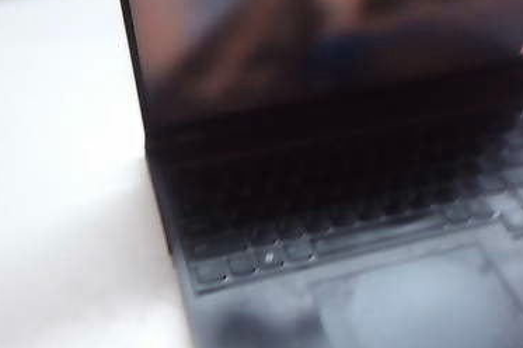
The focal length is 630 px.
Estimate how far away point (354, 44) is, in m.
0.47
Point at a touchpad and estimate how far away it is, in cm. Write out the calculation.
Location: (432, 313)
Edges: (329, 340), (509, 291)
Apparent span = sqrt((509 - 329)^2 + (340 - 291)^2) = 187 px
Real span ≈ 11.9 cm
Depth = focal length * real span / apparent span = 630 * 11.9 / 187 = 40.1 cm
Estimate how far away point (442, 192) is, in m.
0.46
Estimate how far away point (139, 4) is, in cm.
40.6
